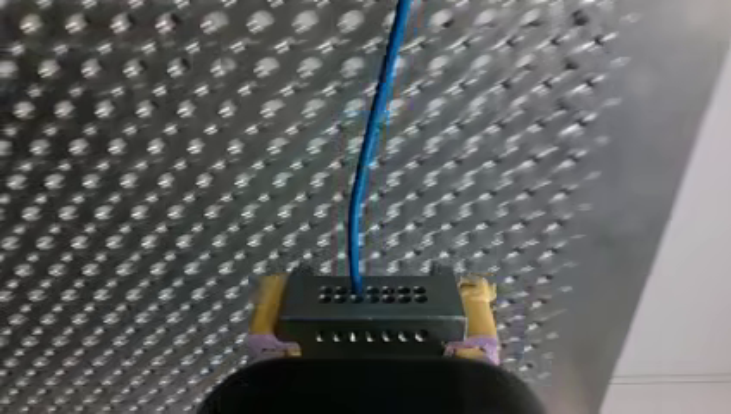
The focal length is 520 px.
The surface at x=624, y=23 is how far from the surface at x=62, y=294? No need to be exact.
330 millimetres.
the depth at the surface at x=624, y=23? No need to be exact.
226 millimetres.
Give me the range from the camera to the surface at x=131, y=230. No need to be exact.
284 millimetres.
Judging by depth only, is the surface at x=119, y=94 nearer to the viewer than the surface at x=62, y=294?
Yep.
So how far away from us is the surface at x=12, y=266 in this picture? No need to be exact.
298 millimetres.
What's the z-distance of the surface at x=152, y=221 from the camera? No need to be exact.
282 millimetres.
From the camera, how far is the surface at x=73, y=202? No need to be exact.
274 millimetres.
